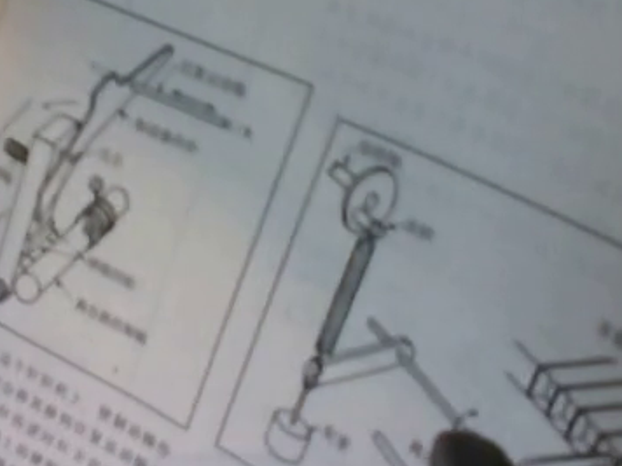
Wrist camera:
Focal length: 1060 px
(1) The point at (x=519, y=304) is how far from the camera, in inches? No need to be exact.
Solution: 6 in
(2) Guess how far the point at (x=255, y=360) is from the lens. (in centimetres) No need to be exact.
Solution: 19 cm
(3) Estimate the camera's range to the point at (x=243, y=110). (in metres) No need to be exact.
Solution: 0.18 m
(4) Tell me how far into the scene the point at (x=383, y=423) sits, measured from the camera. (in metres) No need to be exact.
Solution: 0.17 m
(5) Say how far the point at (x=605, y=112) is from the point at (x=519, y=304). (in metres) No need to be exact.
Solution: 0.03 m
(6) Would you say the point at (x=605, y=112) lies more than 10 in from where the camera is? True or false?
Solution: false
